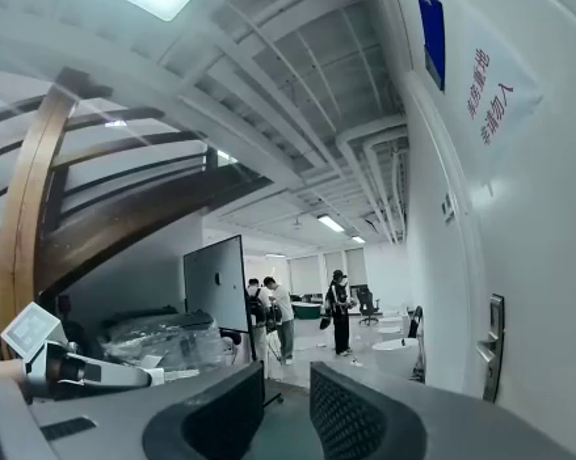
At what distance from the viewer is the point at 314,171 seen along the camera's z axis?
84.40 inches

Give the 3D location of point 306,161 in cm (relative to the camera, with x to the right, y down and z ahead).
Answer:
(19.8, -74.1, 214.7)

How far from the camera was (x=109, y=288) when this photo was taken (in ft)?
5.151

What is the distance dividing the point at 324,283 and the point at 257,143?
13.584 ft

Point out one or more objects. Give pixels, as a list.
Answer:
- lock plate [493, 346]
- hall [272, 315]

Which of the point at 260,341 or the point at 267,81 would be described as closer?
the point at 267,81

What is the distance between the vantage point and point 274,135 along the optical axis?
1.860 meters

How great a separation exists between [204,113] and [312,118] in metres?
0.915

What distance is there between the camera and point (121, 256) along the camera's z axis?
5.825ft

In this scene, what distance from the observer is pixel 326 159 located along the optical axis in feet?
6.091

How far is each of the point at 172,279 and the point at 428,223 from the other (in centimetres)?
278.7

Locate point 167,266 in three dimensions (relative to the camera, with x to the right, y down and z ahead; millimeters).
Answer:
(-1528, 422, 2240)

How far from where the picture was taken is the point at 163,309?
1.713 metres

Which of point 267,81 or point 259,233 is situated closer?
point 267,81

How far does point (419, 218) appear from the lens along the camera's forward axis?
1.849m

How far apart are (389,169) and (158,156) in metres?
3.037

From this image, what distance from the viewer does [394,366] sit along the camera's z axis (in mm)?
2157
